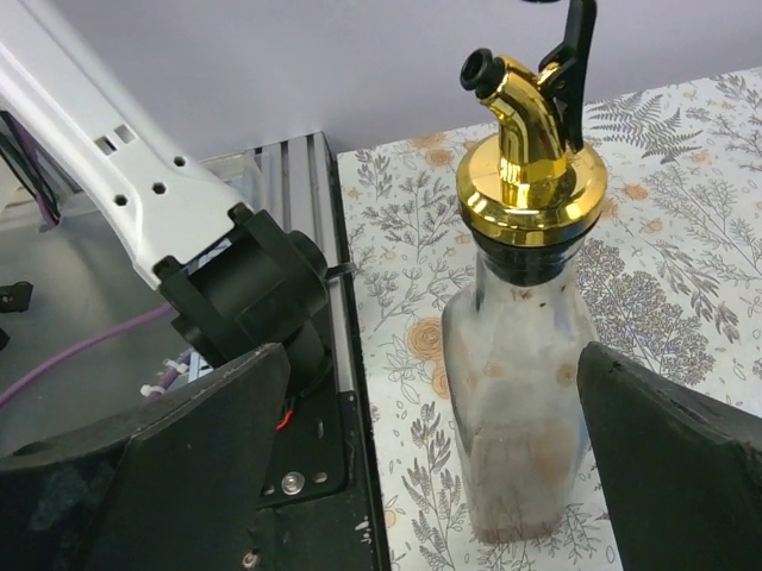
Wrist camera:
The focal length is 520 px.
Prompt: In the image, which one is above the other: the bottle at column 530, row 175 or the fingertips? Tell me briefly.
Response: The bottle at column 530, row 175 appears above the fingertips in the image.

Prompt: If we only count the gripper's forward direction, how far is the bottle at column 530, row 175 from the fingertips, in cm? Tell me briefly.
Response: Looks like 1 centimetre.

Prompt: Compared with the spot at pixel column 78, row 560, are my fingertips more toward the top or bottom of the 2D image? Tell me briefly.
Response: The fingertips are closer to the top edge than the spot at pixel column 78, row 560.

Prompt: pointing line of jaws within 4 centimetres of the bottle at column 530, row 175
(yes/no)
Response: No

